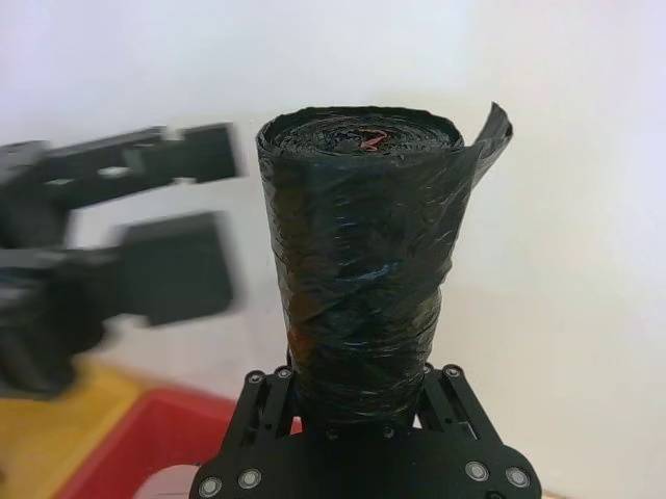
What is the distance between the camera and pixel (x=75, y=19)?
1: 46 millimetres 2: 221 millimetres 3: 101 millimetres
=> 2
Which object has the greater depth, pixel (x=94, y=361) or pixel (x=352, y=314)?
1: pixel (x=352, y=314) 2: pixel (x=94, y=361)
=> 2
Please tell me whether pixel (x=121, y=339) or pixel (x=554, y=366) is farther from the camera.
1: pixel (x=121, y=339) 2: pixel (x=554, y=366)
=> 1
Tell me the distance between pixel (x=456, y=269) and pixel (x=75, y=19).
1: 61 millimetres 2: 251 millimetres 3: 157 millimetres 4: 98 millimetres
=> 2
what depth is pixel (x=456, y=269) at
1: 230 millimetres 2: 920 millimetres 3: 460 millimetres 4: 1840 millimetres
=> 1
